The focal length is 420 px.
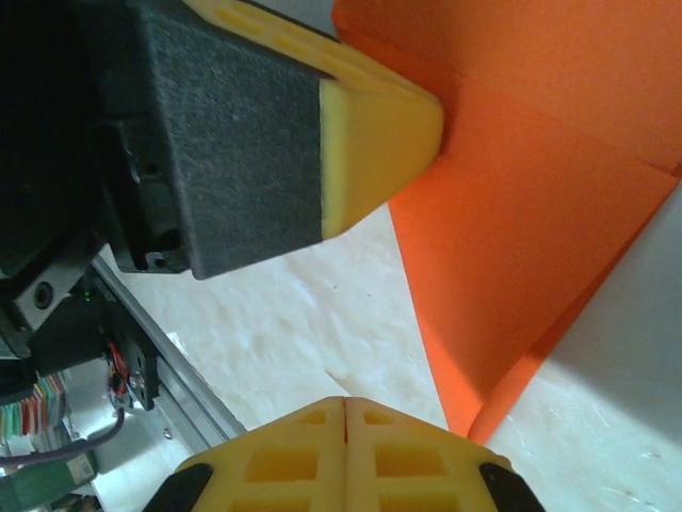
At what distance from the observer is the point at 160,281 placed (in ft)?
0.913

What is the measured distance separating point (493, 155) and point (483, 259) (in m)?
0.026

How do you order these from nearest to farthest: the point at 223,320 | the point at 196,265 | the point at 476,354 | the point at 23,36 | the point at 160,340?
the point at 23,36
the point at 196,265
the point at 476,354
the point at 223,320
the point at 160,340

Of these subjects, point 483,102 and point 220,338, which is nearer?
point 483,102

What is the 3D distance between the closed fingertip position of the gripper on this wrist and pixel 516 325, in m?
0.050

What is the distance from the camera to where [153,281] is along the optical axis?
0.940ft

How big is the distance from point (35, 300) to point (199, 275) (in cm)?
3.2

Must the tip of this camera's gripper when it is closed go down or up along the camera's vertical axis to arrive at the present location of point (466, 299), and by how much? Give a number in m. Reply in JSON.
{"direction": "up", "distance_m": 0.025}

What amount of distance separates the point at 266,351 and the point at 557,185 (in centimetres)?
14.9

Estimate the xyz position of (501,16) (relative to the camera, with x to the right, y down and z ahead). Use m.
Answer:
(0.036, -0.054, 0.092)

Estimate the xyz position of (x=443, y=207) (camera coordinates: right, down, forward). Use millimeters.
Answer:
(28, -14, 114)

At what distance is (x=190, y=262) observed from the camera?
9.7cm

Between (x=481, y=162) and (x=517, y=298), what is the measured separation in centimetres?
3.5

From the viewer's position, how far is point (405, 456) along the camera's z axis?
72mm

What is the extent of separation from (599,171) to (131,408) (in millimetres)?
430

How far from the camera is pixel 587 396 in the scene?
98mm

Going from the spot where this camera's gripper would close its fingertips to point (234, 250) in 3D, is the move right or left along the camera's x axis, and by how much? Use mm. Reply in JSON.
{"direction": "left", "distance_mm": 25}

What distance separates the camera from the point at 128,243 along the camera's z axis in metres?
0.101

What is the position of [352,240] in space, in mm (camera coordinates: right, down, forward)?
(4, -7, 143)

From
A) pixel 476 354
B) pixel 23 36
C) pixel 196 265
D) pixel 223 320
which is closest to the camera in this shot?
pixel 23 36

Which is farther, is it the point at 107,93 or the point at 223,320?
the point at 223,320

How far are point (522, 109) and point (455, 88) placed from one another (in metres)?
0.018

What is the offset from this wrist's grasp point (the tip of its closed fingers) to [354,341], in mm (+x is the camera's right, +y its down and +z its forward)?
(4, -6, 60)

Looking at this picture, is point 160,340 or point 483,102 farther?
point 160,340

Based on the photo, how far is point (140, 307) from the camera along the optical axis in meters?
0.331

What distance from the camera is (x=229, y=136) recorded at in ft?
0.260

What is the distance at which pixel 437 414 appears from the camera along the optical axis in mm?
133
